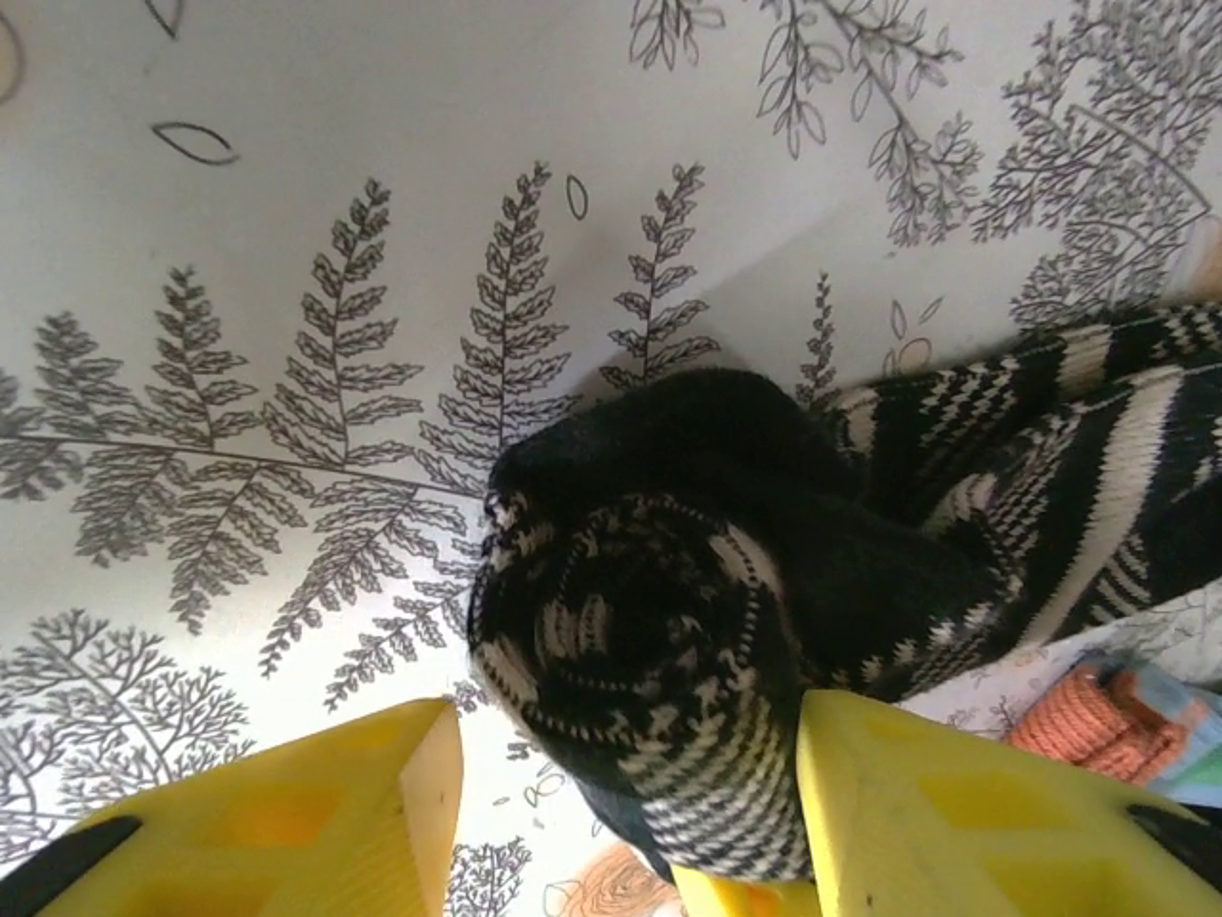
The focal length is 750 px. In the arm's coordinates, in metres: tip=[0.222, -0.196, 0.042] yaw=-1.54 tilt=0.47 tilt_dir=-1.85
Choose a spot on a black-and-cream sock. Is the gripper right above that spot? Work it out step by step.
Black-and-cream sock: at (640, 660)
Going straight down, the gripper lands at: (543, 581)
Offset right in the picture ≈ -0.001 m
Offset up in the picture ≈ 0.016 m (as if seen from straight overhead; perspective puts the point's pixel below the landing spot)
Picture right, in the arm's axes = (cos(yaw), sin(yaw)) = (cos(-1.54), sin(-1.54)) = (0.031, -1.000)
Picture up, in the arm's axes = (-sin(yaw), cos(yaw)) = (1.000, 0.031)
Move = offset right × picture right + offset up × picture up = -0.001 × (0.031, -1.000) + 0.016 × (1.000, 0.031) = (0.016, 0.001) m
New position = tip + move = (0.222, -0.196) + (0.016, 0.001) = (0.238, -0.195) m
Distance to move = √(0.016² + 0.001²) = 0.016 m
Lined up (within 0.02 m)? 0.016 < 0.02, so yes
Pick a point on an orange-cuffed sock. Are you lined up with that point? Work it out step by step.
Orange-cuffed sock: at (1093, 723)
Going straight down, the gripper lands at: (543, 581)
Offset right in the picture ≈ 0.150 m
Offset up in the picture ≈ -0.101 m
Picture right, in the arm's axes = (cos(yaw), sin(yaw)) = (cos(-1.54), sin(-1.54)) = (0.031, -1.000)
Picture up, in the arm's axes = (-sin(yaw), cos(yaw)) = (1.000, 0.031)
Move = offset right × picture right + offset up × picture up = 0.150 × (0.031, -1.000) + (-0.101) × (1.000, 0.031) = (-0.096, -0.153) m
New position = tip + move = (0.222, -0.196) + (-0.096, -0.153) = (0.126, -0.349) m
Distance to move = √((-0.096)² + (-0.153)²) = 0.181 m
Lined up (within 0.02 m)? 0.181 ≥ 0.02, so no
